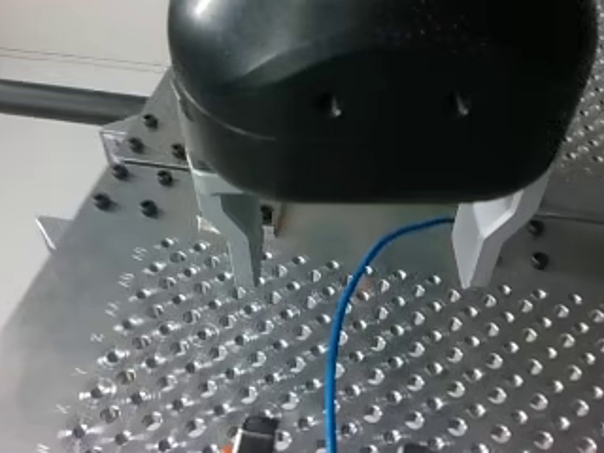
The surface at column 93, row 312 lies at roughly 0.309 meters from the camera.
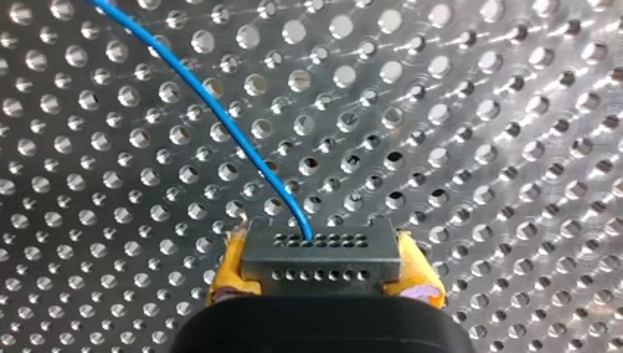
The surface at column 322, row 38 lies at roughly 0.187 meters from the camera.
